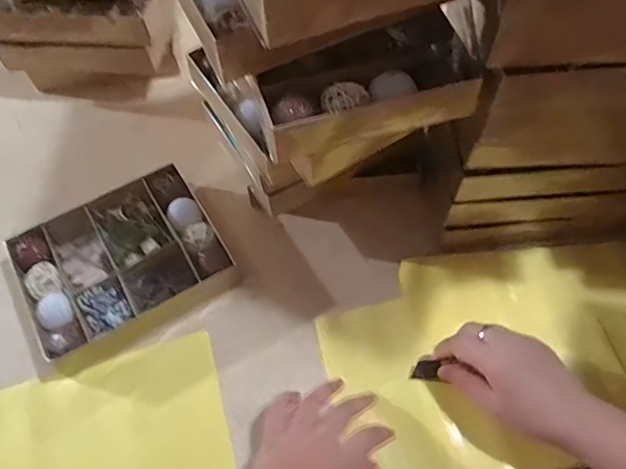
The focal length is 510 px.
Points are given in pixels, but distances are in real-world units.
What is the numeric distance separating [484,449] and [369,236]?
10.39 inches

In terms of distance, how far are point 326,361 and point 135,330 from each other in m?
0.199

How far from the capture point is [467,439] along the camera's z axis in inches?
18.25

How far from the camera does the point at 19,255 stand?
22.05 inches

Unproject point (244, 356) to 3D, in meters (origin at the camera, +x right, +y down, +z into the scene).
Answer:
(-0.070, 0.125, 0.520)

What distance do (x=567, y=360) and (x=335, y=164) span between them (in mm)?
299

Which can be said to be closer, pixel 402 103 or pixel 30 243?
pixel 402 103

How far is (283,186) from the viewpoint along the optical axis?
1.645 feet

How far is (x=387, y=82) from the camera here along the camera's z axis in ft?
1.289

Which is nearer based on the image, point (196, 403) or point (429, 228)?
point (196, 403)

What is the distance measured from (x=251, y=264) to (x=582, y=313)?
0.349m

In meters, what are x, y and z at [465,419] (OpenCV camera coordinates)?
(0.140, 0.171, 0.469)

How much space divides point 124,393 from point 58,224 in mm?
206

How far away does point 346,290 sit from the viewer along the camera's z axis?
0.559 m

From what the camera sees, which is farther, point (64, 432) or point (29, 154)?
point (29, 154)

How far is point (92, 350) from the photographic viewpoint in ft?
1.686

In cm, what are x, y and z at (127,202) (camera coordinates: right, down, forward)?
(-21.1, -3.6, 58.0)

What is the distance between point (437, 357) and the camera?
0.489 metres

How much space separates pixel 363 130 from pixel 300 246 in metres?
0.211

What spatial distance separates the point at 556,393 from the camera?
1.357 ft

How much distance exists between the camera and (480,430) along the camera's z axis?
463mm

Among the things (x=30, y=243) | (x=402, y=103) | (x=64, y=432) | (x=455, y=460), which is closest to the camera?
(x=402, y=103)

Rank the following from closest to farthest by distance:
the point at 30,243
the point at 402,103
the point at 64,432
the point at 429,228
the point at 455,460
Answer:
the point at 402,103
the point at 455,460
the point at 64,432
the point at 30,243
the point at 429,228
